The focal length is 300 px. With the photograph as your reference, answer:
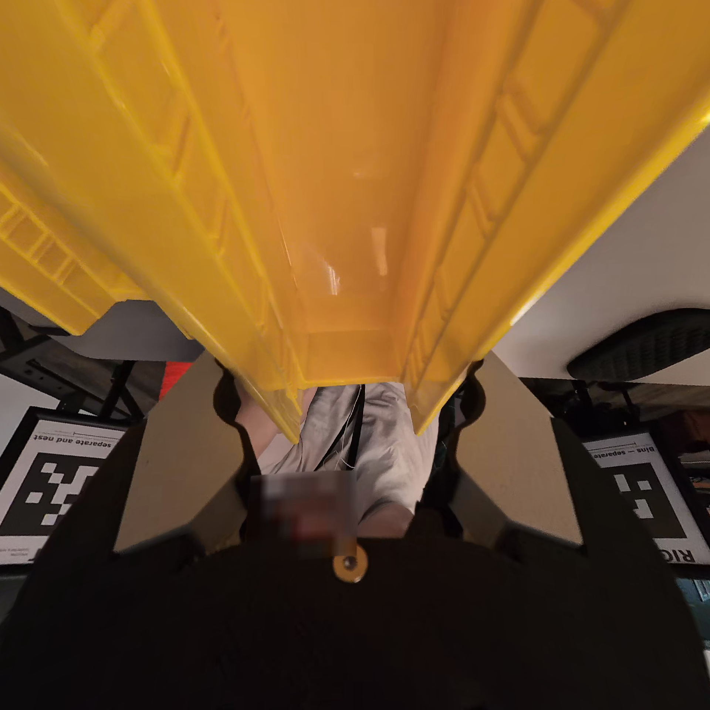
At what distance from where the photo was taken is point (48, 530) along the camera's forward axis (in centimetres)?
59.4

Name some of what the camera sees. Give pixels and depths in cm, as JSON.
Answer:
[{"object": "white worktop", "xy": [634, 238], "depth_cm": 28.0}, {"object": "yellow bin", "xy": [345, 173], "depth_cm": 16.1}]

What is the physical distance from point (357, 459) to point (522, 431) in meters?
0.576

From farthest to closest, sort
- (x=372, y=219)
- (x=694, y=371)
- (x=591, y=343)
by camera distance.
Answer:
(x=694, y=371) → (x=591, y=343) → (x=372, y=219)

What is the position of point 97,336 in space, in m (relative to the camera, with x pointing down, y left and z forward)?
(-0.029, 0.401, 0.463)

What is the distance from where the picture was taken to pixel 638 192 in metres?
0.061

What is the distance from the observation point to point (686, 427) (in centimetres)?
248.3

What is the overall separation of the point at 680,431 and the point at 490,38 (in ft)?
12.294

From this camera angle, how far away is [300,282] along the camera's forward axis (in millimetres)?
222

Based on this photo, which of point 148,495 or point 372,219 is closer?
point 148,495

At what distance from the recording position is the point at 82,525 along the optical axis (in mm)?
59

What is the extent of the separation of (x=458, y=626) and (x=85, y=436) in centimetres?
90.7

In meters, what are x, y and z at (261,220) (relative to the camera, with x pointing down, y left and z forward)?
(-0.063, 0.044, 0.139)

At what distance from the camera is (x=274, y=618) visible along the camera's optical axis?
44mm

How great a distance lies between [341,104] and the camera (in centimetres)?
13.6

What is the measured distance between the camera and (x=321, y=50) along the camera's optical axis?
0.120m

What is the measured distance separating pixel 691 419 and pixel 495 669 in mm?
3691

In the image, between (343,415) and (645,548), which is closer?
(645,548)
